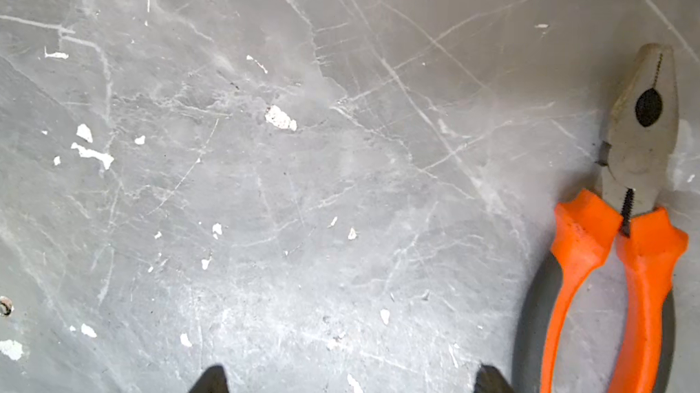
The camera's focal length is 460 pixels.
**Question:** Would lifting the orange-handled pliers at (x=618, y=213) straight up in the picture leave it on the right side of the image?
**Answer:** Yes

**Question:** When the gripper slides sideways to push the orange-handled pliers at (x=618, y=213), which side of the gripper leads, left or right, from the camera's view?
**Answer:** Right

